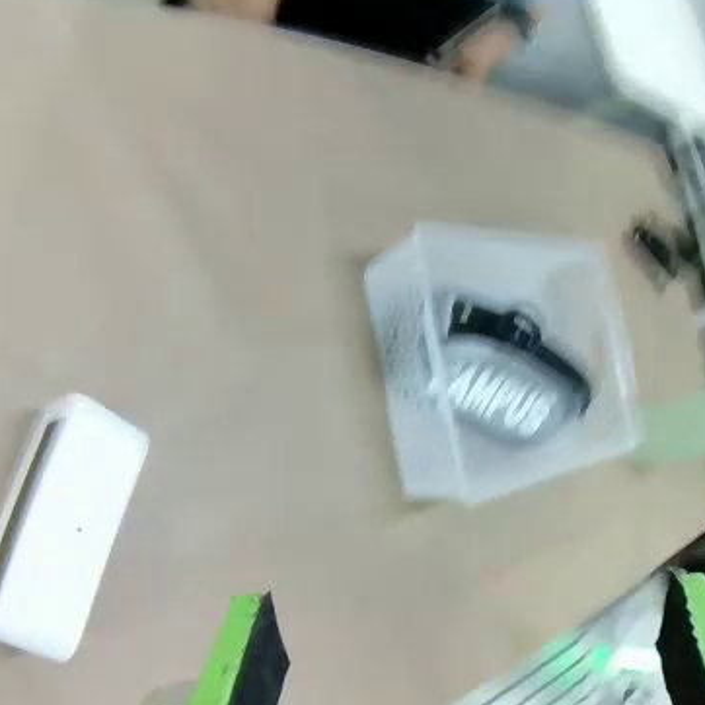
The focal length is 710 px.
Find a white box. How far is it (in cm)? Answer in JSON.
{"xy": [548, 279], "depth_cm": 73.6}
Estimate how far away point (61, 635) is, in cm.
30.4
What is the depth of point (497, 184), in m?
0.74
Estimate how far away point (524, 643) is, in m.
0.65
